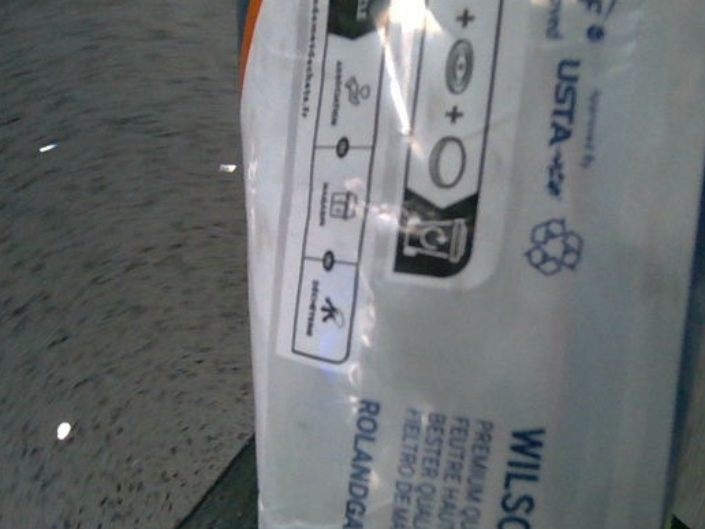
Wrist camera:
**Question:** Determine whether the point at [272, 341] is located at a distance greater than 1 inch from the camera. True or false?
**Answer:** true

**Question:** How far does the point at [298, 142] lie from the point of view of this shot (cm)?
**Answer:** 6.8 centimeters

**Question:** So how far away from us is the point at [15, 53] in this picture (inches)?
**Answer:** 7.1 inches

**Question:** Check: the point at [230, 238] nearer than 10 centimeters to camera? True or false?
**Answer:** false

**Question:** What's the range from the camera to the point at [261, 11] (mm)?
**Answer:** 71 millimeters

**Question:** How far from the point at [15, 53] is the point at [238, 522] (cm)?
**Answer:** 18.4 centimeters

